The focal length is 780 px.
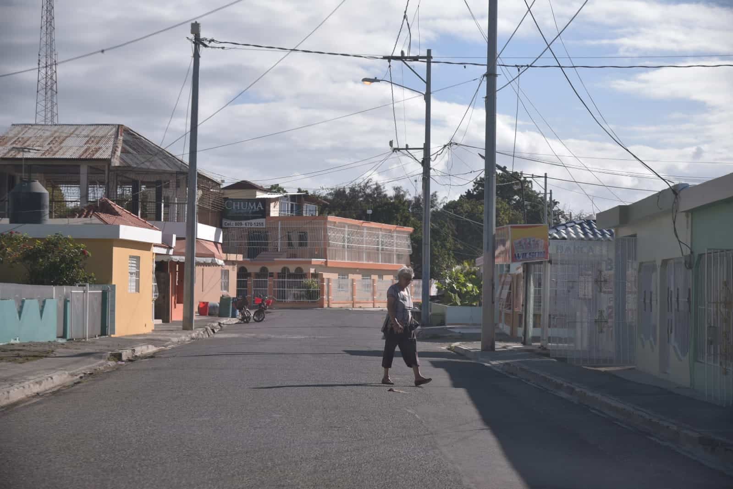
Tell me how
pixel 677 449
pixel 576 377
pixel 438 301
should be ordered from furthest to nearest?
pixel 438 301 → pixel 576 377 → pixel 677 449

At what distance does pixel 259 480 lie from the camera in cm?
612

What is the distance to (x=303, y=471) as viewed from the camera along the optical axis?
6.45m

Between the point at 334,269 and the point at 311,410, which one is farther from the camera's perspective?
the point at 334,269

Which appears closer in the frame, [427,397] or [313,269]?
[427,397]

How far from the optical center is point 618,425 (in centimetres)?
973

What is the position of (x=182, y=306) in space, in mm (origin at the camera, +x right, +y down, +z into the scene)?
(-8537, 2877, 36062)

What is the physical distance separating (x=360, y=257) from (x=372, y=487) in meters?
60.8

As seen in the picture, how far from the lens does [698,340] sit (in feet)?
41.5

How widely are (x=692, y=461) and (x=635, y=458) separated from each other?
1.96 ft

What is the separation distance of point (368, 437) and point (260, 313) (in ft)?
94.7

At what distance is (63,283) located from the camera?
21.0m

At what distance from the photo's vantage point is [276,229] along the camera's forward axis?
63.8 m

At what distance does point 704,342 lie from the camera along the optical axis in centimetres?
1241

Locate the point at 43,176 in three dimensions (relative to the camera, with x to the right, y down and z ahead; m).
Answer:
(-16.70, -3.49, 40.22)

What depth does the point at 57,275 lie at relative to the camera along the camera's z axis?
20844 millimetres

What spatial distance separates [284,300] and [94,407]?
167ft

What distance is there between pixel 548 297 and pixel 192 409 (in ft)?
45.3

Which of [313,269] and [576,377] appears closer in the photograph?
[576,377]

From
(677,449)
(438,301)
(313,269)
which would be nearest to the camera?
(677,449)

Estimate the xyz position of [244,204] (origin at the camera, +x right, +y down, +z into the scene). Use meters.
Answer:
(-8.61, -2.80, 54.94)

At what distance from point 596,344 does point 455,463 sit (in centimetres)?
1053

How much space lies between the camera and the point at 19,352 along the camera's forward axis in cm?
1605
